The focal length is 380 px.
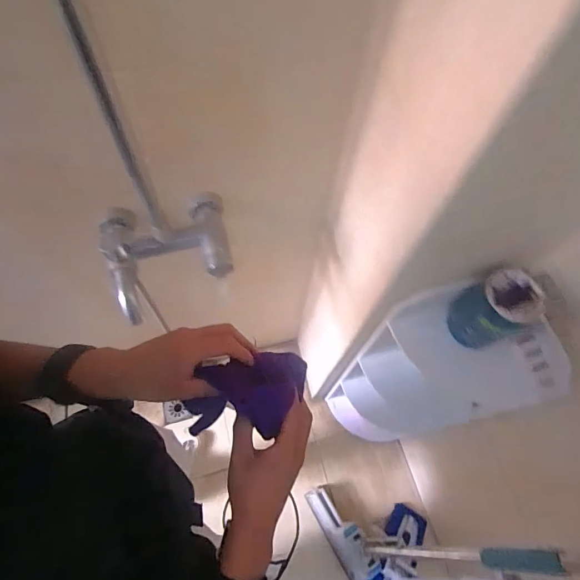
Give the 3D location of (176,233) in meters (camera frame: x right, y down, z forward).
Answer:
(-0.182, -0.092, 0.619)

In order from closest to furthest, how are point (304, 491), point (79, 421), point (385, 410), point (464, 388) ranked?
point (79, 421) < point (464, 388) < point (385, 410) < point (304, 491)

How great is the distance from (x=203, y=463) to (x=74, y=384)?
3.379 ft

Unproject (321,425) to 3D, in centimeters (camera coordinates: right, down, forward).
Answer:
(11.2, 47.7, 135.2)

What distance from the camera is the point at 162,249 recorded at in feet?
2.07

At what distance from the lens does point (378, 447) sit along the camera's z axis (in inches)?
52.03

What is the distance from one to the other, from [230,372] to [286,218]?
1.512 ft

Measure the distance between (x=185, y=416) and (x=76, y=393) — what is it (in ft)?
3.53

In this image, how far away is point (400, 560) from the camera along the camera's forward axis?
1.07m

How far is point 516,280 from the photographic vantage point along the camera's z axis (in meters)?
0.58

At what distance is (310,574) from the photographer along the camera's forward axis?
112.9cm

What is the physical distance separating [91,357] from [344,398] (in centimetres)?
109.1

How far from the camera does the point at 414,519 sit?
123.1cm

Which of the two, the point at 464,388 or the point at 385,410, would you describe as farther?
the point at 385,410

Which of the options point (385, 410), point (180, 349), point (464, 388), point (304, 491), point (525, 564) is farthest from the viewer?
point (304, 491)

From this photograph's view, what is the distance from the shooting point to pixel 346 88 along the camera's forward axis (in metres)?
0.56

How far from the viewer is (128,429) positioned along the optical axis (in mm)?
557

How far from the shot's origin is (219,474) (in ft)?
4.22

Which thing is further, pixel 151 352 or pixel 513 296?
pixel 513 296

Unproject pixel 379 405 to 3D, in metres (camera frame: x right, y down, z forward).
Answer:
(0.244, 0.317, 1.053)

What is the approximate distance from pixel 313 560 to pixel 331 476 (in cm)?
24.0

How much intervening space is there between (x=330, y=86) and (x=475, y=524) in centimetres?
121.2

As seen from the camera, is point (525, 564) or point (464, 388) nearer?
point (525, 564)
